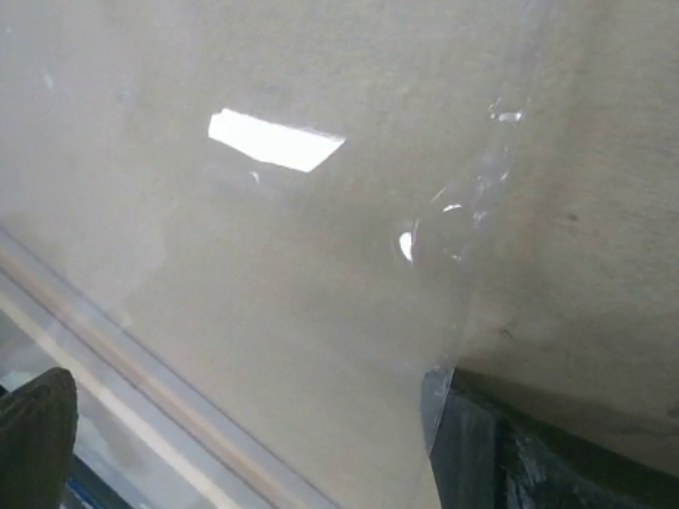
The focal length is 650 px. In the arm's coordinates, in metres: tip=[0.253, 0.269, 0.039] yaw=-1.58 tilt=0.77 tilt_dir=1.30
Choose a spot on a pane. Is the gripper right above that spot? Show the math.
Pane: pixel (210, 243)
Spot straight below the gripper: (330, 316)
Error right in the picture ≈ -0.043 m
Error up in the picture ≈ 0.003 m
Picture right, in the arm's axes = (cos(yaw), sin(yaw)) = (cos(-1.58), sin(-1.58)) = (-0.009, -1.000)
Picture up, in the arm's axes = (-sin(yaw), cos(yaw)) = (1.000, -0.009)
Move = error right × picture right + error up × picture up = -0.043 × (-0.009, -1.000) + 0.003 × (1.000, -0.009) = (0.003, 0.043) m
New position = tip + move = (0.253, 0.269) + (0.003, 0.043) = (0.256, 0.312) m
Length of the move = √(0.003² + 0.043²) = 0.043 m
Lined up (within 0.02 m)? 0.043 ≥ 0.02, so no
